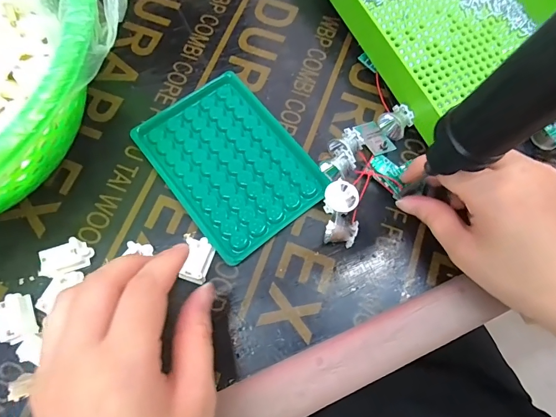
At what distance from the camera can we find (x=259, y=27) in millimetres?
313

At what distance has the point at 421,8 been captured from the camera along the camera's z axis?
0.307 metres

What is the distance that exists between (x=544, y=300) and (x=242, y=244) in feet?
0.588

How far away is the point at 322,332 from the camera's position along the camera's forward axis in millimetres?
236

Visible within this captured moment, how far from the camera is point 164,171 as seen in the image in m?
0.263

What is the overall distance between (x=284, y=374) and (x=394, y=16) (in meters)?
0.290

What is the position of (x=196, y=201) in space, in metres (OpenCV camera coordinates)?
(-0.058, -0.005, 0.257)

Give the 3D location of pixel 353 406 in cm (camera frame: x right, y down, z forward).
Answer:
(6.4, 16.7, 30.7)

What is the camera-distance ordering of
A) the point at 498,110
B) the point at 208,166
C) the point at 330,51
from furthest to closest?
the point at 330,51 > the point at 208,166 > the point at 498,110

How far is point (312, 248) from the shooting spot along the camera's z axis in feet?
0.835

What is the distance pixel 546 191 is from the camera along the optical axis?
19.7cm

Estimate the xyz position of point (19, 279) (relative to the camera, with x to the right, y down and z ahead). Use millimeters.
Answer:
(-172, 47, 241)

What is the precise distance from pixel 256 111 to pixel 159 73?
8.8 centimetres

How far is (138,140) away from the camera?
0.269 metres

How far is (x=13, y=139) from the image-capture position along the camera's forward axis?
167 millimetres

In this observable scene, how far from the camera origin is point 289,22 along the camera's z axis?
0.315 metres

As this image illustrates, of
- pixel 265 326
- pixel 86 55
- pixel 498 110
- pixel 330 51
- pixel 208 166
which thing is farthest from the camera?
pixel 330 51

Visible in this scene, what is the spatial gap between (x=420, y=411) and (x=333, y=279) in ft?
0.446

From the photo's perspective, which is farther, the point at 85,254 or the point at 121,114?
the point at 121,114

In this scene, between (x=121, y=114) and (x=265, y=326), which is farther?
(x=121, y=114)

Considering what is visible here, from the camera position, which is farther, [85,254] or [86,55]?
[85,254]

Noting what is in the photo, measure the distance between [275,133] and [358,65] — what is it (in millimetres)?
95

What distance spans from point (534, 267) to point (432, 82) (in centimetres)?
16.0
